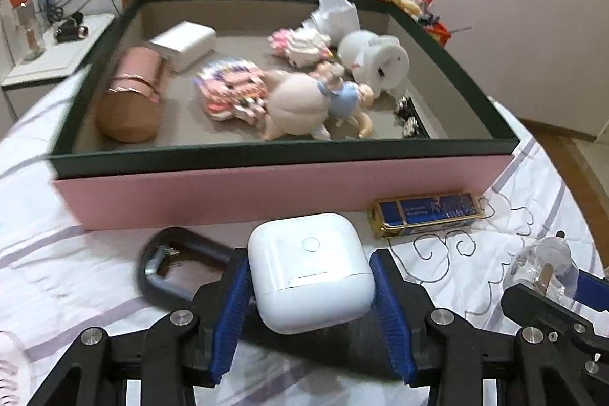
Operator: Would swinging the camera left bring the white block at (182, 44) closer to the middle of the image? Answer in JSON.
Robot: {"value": "yes"}
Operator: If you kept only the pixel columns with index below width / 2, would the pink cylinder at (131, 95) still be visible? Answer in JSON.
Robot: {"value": "yes"}
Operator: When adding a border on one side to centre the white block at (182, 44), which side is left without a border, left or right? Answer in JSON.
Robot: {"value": "right"}
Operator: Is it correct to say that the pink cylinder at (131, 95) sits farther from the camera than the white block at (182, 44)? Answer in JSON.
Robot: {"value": "no"}
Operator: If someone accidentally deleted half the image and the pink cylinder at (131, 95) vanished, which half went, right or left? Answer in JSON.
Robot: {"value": "left"}
